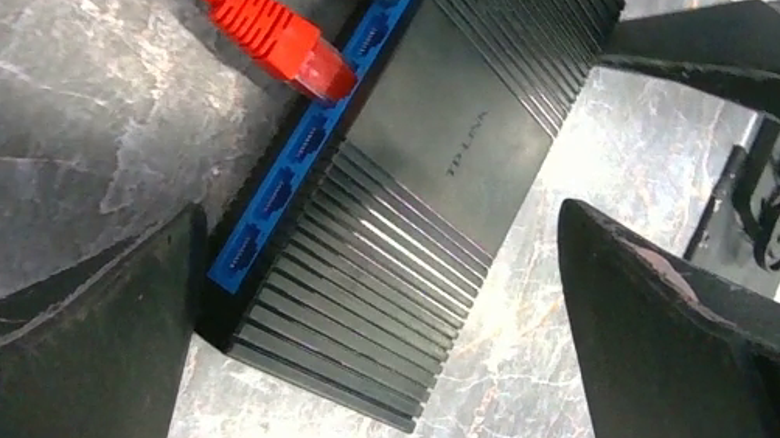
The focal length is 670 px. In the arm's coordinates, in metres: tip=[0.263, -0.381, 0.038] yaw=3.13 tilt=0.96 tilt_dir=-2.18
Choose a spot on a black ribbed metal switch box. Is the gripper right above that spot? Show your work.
Black ribbed metal switch box: at (369, 221)
Where the gripper would land: (369, 212)
Offset right in the picture ~ 0.000 m
Offset up in the picture ~ -0.002 m
Picture right, in the arm's axes = (cos(yaw), sin(yaw)) = (cos(3.13), sin(3.13)) = (-1.000, 0.012)
Picture up, in the arm's axes = (-sin(yaw), cos(yaw)) = (-0.012, -1.000)
Move = offset right * picture right + offset up * picture up = 0.000 * (-1.000, 0.012) + (-0.002) * (-0.012, -1.000) = (0.000, 0.002) m
Target = tip + move = (0.263, -0.381) + (0.000, 0.002) = (0.263, -0.379) m
Distance to move = sqrt(0.000**2 + 0.002**2) = 0.002 m
Lined up (within 0.02 m)? 0.002 < 0.02, so yes
